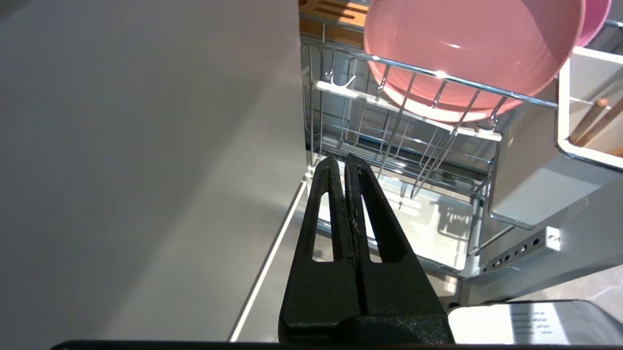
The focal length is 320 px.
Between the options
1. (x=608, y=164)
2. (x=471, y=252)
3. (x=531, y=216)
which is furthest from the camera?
(x=471, y=252)

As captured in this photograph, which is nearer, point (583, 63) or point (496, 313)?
point (583, 63)

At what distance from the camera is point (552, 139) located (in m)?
0.327

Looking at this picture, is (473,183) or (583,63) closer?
(583,63)

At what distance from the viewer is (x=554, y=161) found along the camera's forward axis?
12.65 inches

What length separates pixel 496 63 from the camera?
1.195 feet

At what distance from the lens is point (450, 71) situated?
388 millimetres

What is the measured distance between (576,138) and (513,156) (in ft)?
0.365

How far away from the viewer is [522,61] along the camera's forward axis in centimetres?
34.9

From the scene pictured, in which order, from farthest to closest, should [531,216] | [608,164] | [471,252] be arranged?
[471,252]
[531,216]
[608,164]

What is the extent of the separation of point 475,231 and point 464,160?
0.496 ft

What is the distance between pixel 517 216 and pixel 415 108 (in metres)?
0.203

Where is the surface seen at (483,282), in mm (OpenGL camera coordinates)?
(336, -202, -617)

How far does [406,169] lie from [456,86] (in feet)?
1.016

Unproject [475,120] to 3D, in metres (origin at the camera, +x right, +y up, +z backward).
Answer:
(0.201, 0.073, -0.387)

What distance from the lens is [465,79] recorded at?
0.354 metres

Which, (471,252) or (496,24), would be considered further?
(471,252)

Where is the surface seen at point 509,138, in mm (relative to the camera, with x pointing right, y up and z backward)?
(271, 56, -431)

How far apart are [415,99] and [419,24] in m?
0.090

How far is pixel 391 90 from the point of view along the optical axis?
41.5 cm

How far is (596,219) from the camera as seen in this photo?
0.392 m

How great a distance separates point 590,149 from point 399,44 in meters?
0.232

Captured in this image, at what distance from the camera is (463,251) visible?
2.150 ft
